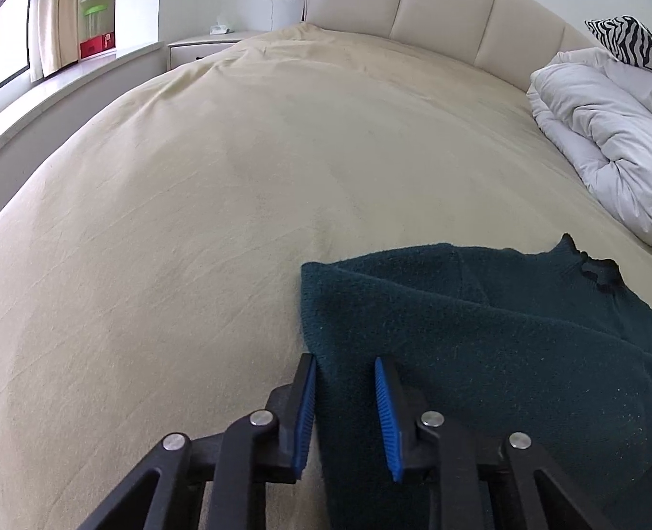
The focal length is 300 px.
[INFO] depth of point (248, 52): 489 mm.
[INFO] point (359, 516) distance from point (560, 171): 591 mm.
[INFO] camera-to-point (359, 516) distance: 75 mm.
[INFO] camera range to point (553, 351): 119 mm.
